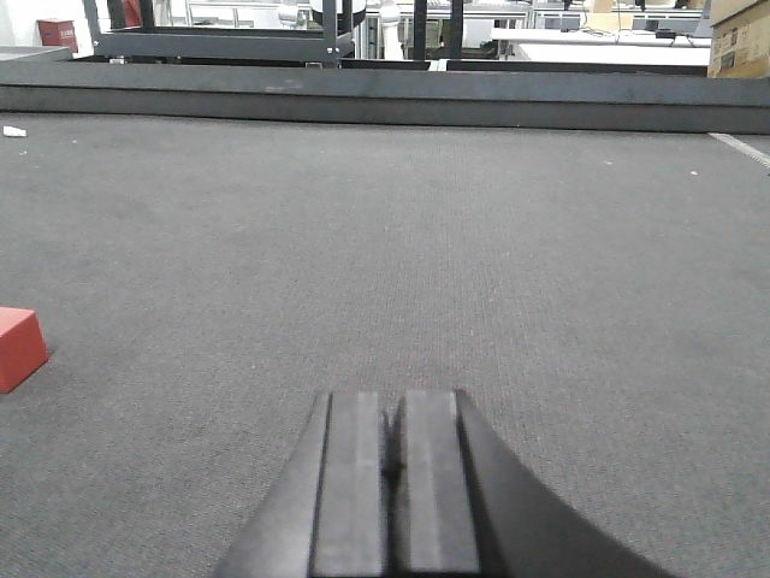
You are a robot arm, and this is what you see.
Q: How far left/right must the TCP travel to sit in line with the magnetic block @ (22, 346) (centimetres)? Use signs: + is right.
A: -21
Q: From the fingertips, how far forward (along the gripper axis) is the magnetic block @ (22, 346) (centimetres)?
A: 20
